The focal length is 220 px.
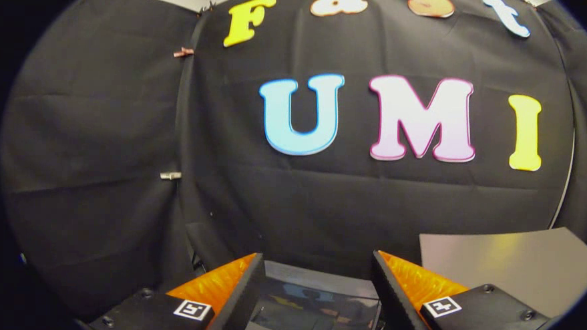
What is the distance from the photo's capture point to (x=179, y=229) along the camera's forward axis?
968 mm

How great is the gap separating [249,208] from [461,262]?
82.2cm

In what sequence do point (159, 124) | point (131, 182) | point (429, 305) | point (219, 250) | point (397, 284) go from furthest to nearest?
point (219, 250) → point (159, 124) → point (131, 182) → point (397, 284) → point (429, 305)

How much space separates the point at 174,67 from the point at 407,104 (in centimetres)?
111.0

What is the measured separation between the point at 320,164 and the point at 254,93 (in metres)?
0.419

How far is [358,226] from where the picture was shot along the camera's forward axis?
0.718 m

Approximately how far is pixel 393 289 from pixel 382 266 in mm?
28

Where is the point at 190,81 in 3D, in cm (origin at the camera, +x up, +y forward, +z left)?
(49.4, 96.9, 54.5)

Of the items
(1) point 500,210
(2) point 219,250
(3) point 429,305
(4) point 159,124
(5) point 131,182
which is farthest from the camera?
(2) point 219,250

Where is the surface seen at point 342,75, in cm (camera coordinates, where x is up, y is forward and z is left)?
(35.2, 67.3, -15.8)

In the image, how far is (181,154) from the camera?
0.980 metres

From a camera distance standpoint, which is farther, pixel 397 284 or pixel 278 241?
pixel 278 241

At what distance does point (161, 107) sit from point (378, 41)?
0.992 meters

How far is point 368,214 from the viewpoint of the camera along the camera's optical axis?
0.698 metres

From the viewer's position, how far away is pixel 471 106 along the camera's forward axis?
0.500m

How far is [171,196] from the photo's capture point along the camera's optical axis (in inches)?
37.64

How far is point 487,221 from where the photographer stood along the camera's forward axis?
50.5 centimetres

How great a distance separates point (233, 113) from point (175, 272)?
0.989m

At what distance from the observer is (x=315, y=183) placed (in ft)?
2.519

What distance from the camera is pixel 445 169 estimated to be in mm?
570

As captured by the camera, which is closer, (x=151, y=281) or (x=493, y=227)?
(x=493, y=227)

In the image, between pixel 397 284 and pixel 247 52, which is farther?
pixel 247 52

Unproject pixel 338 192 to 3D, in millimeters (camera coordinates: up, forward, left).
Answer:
(-107, 736, -153)
